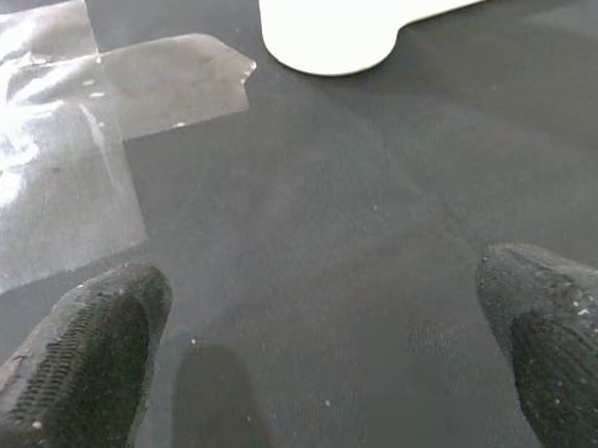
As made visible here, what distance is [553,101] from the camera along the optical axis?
0.184 metres

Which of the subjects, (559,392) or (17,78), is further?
(17,78)

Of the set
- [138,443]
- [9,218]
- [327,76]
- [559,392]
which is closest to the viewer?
[559,392]

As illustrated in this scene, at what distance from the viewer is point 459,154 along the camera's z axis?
6.56 inches

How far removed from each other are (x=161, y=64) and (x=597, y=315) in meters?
0.173

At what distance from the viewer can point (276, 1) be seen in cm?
21.1

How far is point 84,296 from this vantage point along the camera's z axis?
7.9cm

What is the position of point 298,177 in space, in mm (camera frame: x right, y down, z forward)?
(0, -14, 157)

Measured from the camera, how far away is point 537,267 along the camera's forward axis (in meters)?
0.083

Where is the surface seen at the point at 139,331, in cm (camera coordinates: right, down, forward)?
(-2.7, 1.8, 8.5)

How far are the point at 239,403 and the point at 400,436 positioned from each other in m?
0.037

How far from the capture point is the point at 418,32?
20.5cm

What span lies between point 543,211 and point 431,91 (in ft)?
0.200

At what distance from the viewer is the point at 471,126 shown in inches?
6.89

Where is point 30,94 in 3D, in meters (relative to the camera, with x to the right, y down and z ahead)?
(-0.103, -0.050, 0.188)

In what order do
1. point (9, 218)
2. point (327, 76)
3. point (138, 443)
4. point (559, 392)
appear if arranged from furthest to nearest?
point (327, 76) → point (9, 218) → point (138, 443) → point (559, 392)

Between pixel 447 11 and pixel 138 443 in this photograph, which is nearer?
pixel 138 443

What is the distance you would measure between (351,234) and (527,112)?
0.283 ft

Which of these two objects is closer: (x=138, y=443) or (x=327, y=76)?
(x=138, y=443)

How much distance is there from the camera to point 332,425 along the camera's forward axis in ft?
0.371

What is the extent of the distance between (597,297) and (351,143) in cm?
10.7

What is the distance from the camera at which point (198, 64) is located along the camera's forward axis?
0.630 feet

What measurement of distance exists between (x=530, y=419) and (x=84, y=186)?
13.6 cm
